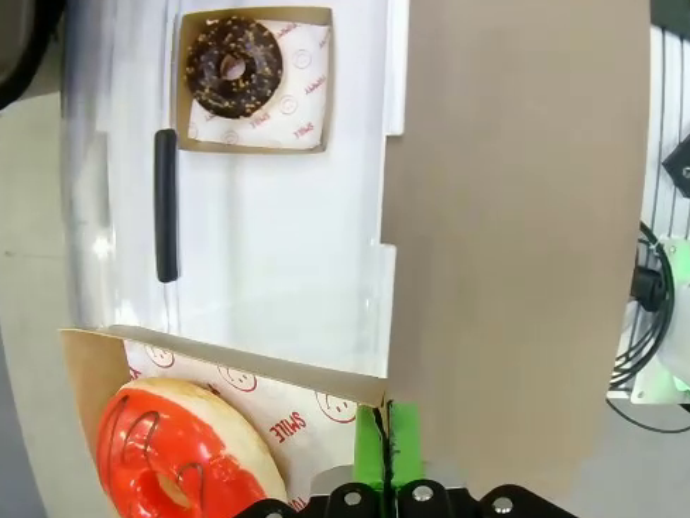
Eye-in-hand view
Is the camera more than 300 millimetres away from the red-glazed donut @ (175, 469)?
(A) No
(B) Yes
A
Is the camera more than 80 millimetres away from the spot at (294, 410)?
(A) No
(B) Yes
B
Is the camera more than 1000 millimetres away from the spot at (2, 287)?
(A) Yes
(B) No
A
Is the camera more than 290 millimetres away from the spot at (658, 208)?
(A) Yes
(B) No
A
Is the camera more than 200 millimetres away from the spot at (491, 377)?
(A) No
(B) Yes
B
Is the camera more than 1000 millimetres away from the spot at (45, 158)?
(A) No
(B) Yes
B
